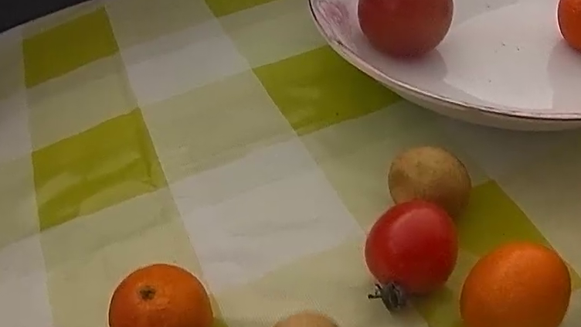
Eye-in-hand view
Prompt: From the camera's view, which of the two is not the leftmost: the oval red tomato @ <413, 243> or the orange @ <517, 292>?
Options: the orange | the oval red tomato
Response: the orange

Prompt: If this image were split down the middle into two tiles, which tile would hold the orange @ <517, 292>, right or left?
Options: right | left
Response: right

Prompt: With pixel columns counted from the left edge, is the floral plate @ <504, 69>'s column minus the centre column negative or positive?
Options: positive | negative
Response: positive

